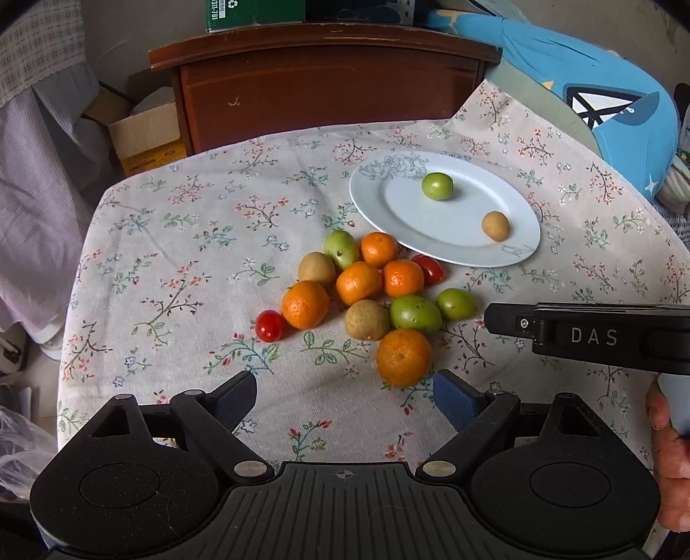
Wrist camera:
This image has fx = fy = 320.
Q: Please compute the straight-line distance between the cardboard box seen at [142, 133] and the white plate seen at [466, 245]. No need to be exact. Don't use digits.
A: Fifty centimetres.
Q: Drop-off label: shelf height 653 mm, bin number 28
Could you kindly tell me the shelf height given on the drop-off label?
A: The shelf height on the label is 653 mm.
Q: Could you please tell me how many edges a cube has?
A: Twelve edges.
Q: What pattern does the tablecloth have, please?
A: It has a floral pattern of small sprigs with red, green and bluish details on a pale background.
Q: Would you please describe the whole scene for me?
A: A group of small round fruits in orange, green, tan and red sits on a cloth-covered surface, next to a white plate holding two more. Black gripper parts fill the bottom of the view, and a hand is visible at the right beside a black bar. Behind the table are a reddish-brown wooden panel, some boxes and a bright blue item.
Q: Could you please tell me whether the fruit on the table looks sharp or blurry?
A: Fairly sharp.
Q: Checking: how far is the cardboard box seen at [142, 133] from my camera right now? No need to be exact. Don't use digits.
A: Thirty-nine centimetres.
Q: between the dark wooden cabinet seen at [327, 86] and the white plate seen at [466, 245] which is further from camera
A: The dark wooden cabinet.
